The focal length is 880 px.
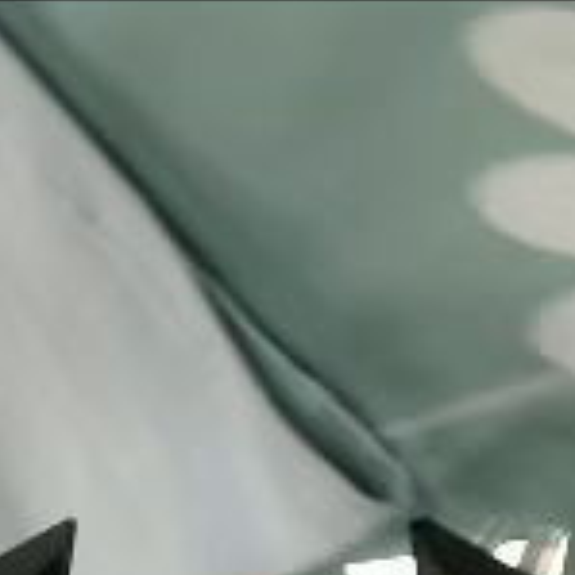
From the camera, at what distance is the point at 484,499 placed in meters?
0.17

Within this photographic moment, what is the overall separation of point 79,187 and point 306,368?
0.07 meters

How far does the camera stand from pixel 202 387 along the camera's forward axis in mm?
203

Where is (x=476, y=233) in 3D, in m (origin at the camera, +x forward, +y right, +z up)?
(0.142, 0.030, 0.008)

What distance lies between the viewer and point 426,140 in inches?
5.53

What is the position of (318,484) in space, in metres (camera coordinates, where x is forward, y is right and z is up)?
(0.194, 0.007, -0.044)

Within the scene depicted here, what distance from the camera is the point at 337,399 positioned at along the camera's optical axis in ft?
0.58

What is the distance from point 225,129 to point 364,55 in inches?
1.29

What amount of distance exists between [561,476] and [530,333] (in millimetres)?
28

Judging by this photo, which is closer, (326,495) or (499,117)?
(499,117)

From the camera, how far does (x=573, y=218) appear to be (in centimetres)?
13.2

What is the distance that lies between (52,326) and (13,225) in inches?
1.10

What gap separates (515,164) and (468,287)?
2.3 centimetres

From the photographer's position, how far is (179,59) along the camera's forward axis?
0.16 meters

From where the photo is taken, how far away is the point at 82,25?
0.17 metres

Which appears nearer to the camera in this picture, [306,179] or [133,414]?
[306,179]

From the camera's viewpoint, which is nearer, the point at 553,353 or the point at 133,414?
the point at 553,353

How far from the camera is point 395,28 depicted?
5.33 inches

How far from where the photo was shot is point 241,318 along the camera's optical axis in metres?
0.18

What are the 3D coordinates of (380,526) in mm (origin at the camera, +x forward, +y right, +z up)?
(189, 20, -52)

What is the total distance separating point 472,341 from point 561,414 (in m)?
0.02
